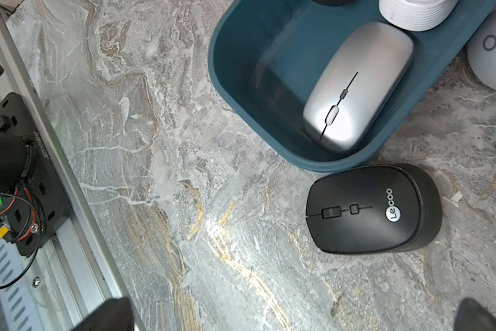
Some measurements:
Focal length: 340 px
From the camera's view, is it false that the black mouse @ (x=372, y=208) is to the left of the gripper?
yes
Using clock directions with 12 straight ahead, is the black mouse @ (x=372, y=208) nearer 9 o'clock or 3 o'clock for someone in front of the camera facing it?
9 o'clock
Which sideways error, right or left from the camera's view, does the gripper have when the grey mouse @ (x=369, y=63) is the reference?
left
If the grey mouse @ (x=369, y=63) slid a bit leftward in the camera's view, would the room between it and the gripper become smaller or larger?
smaller
